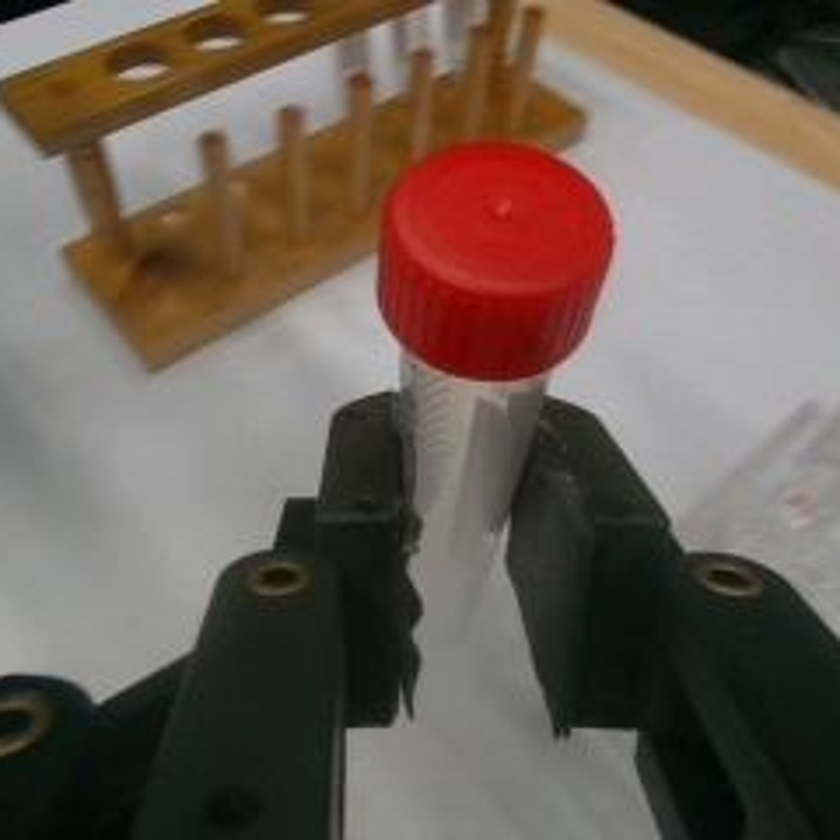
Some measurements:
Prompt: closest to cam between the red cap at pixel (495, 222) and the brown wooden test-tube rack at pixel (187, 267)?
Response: The red cap is nearer the lens.

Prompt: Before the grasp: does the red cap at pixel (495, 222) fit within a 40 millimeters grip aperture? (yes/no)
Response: Yes

